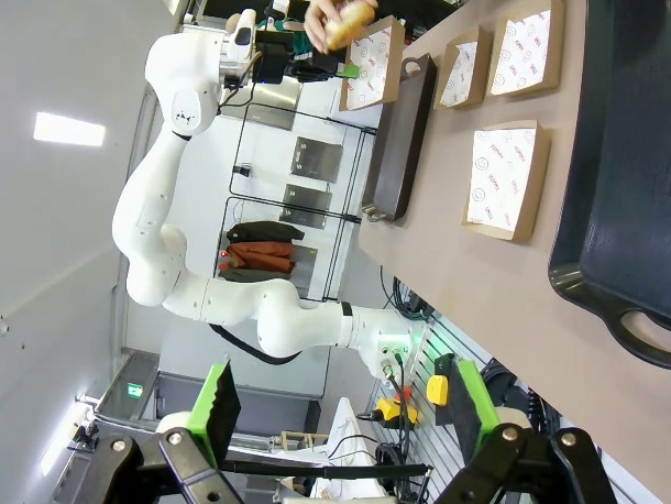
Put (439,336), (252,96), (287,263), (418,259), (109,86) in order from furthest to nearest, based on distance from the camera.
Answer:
(287,263), (252,96), (109,86), (439,336), (418,259)

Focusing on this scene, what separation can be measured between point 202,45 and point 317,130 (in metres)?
3.915

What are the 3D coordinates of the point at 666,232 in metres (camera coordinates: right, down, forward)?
(0.269, -0.017, 0.244)

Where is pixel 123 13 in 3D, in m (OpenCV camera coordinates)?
(-1.741, -1.976, 2.547)

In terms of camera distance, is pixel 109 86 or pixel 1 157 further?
pixel 109 86

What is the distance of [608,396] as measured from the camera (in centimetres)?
27.6

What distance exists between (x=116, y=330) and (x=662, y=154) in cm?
464.7

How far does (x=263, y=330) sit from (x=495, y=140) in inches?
26.15

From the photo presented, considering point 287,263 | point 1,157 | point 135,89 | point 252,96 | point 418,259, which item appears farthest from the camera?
point 287,263

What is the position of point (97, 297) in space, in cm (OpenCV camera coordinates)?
(-227.9, 42.8, 333.2)

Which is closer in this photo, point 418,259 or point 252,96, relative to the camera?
point 418,259

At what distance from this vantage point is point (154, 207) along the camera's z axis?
2.189ft

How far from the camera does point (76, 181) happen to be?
2.583m

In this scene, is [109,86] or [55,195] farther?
[109,86]

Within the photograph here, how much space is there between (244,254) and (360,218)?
4.555 ft

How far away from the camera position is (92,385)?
129.60 inches

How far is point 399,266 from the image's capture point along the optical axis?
2.678 feet

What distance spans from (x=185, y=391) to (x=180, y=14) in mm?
4463

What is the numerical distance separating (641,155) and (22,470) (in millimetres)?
3378

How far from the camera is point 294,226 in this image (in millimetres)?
4439

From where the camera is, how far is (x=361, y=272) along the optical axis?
399.3 centimetres

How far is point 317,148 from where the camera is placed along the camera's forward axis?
4360 millimetres

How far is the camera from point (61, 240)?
2487 mm
